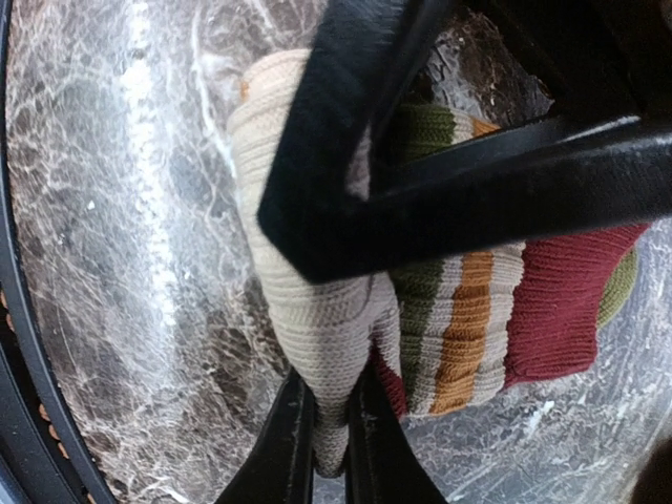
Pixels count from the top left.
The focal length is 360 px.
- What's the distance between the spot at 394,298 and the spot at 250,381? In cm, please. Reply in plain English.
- The 3D distance between the spot at 394,298 and the spot at 250,381 comes to 4.8 cm.
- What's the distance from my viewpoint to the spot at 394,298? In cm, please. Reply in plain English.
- The z-distance from the camera to the spot at 394,298 is 8.1 cm.
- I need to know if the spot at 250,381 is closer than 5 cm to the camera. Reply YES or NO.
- NO
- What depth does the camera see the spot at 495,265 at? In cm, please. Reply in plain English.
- Along the camera's viewing axis, the spot at 495,265 is 8.7 cm out.
